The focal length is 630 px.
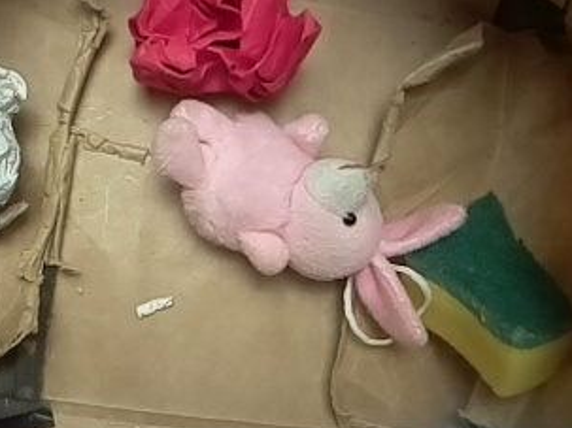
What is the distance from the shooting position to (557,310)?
194 mm

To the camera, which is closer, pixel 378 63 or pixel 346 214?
pixel 346 214

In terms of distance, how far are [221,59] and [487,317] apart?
11.0 centimetres

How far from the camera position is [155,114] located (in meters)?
0.217

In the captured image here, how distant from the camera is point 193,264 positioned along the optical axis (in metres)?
0.216

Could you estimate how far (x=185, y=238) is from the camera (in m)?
0.216

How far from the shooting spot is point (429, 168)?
0.237m

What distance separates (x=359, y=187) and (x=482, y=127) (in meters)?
0.075

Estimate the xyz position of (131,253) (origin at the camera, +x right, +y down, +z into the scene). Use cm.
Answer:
(-5.2, 1.3, 21.1)

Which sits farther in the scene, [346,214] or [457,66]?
[457,66]

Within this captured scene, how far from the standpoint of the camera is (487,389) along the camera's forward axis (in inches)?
8.66

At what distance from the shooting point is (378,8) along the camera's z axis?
9.47 inches

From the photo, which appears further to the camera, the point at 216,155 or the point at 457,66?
the point at 457,66

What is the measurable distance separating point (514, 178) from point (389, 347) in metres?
0.075

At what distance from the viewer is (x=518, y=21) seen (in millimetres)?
240

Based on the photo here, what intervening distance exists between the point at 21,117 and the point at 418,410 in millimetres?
172

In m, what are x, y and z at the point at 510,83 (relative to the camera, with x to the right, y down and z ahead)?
(0.079, -0.046, 0.244)

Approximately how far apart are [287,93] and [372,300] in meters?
0.079

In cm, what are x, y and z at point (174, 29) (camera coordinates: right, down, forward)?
(-3.4, -5.9, 20.0)

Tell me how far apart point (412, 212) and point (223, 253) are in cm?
6.9

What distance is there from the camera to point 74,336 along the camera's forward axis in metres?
0.204
